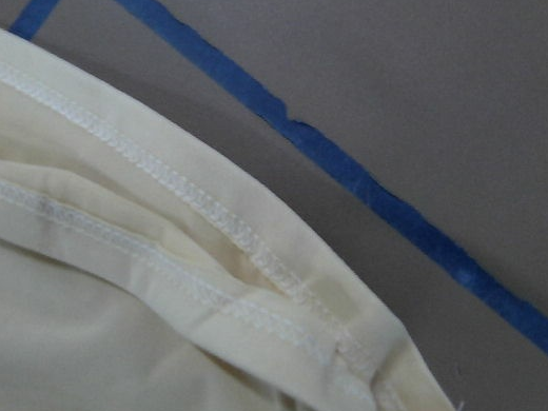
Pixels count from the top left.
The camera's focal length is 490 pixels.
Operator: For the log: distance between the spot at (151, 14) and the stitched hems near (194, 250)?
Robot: That's roughly 90 mm.
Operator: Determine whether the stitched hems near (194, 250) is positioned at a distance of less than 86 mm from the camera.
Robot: No
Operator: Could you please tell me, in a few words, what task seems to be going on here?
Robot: Possibly handling or folding fabric
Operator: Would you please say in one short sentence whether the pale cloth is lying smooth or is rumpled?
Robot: The pale cloth is rumpled, with several visible folds.
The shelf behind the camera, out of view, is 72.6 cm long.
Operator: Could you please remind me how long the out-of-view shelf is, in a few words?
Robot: 72.6 cm long
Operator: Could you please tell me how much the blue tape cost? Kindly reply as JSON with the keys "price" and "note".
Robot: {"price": null, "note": "The price can't be determined from the photo."}
